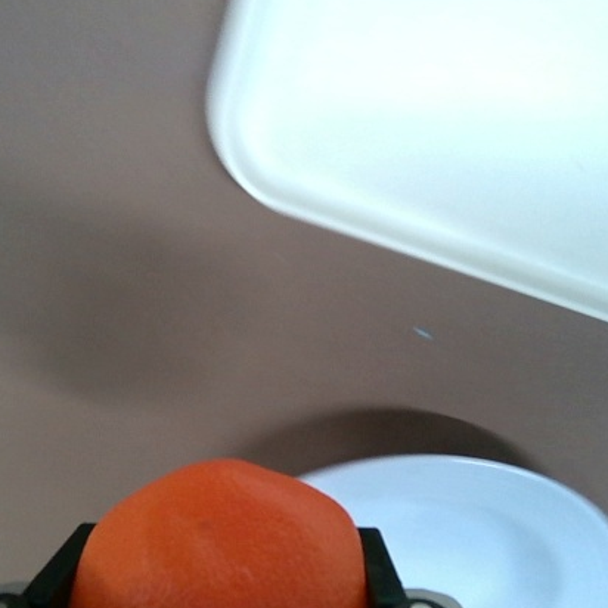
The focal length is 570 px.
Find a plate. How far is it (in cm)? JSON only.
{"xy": [498, 537], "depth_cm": 29.5}
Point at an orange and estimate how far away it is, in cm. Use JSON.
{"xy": [219, 589], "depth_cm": 11.2}
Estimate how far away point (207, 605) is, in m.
0.110
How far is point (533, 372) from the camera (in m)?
0.255
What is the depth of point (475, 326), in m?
0.245
